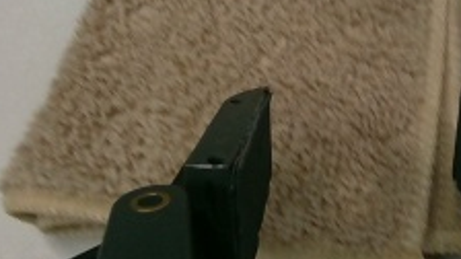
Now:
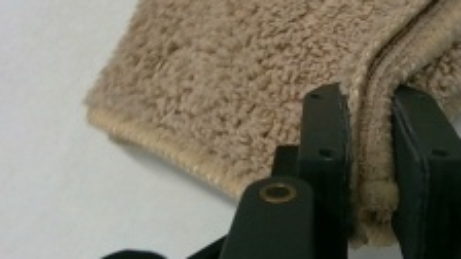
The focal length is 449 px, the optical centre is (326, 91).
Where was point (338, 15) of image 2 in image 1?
moved
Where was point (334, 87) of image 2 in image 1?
moved
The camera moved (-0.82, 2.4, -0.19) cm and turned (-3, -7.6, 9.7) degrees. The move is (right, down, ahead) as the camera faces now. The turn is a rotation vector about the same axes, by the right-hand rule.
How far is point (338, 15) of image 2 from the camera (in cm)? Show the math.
Same point in image 1: it moved, so can't triangulate
Depth by eye ≈ 11.8 cm
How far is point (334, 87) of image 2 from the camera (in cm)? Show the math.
Same point in image 1: it moved, so can't triangulate
Depth by eye ≈ 9.9 cm
